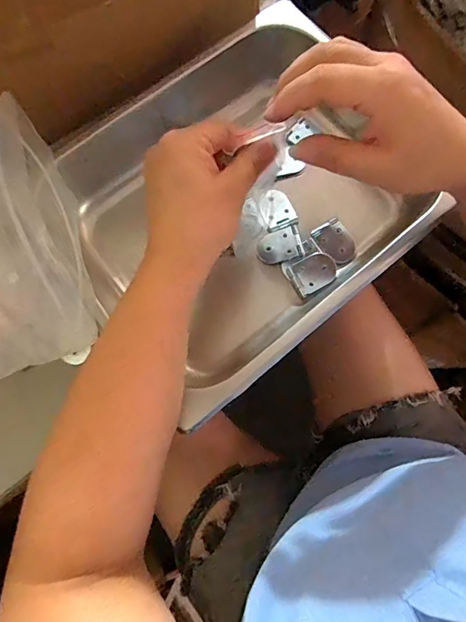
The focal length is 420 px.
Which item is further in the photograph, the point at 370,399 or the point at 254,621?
the point at 370,399

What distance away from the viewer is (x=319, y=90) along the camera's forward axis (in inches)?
9.27

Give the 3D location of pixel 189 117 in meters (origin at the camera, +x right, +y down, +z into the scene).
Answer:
(-0.044, -0.199, 0.425)

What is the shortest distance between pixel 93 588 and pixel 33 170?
0.982 feet

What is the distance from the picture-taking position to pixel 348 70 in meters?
0.226

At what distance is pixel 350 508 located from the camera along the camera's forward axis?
32.2 centimetres

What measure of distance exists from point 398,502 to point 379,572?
0.053 meters

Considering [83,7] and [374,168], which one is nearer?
[374,168]

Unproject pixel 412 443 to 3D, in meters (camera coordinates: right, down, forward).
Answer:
(0.212, 0.155, 0.487)

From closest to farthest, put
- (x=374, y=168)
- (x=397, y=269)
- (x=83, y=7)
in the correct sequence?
(x=374, y=168), (x=83, y=7), (x=397, y=269)

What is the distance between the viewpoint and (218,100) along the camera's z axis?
0.422 m

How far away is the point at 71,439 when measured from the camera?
0.268 m

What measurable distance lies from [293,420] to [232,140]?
0.466 m

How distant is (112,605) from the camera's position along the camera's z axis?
0.247 metres

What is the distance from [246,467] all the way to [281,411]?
0.455 feet

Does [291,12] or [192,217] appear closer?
[192,217]

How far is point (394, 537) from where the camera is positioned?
0.284 metres

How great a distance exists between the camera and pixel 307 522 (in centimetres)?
33.0

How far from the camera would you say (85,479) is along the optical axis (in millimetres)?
261

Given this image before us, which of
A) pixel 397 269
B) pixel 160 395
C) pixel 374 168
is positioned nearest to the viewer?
pixel 374 168

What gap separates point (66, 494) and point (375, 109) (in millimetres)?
287

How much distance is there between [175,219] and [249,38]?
0.243m

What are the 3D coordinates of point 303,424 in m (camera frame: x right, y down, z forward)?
(0.107, 0.170, 0.636)
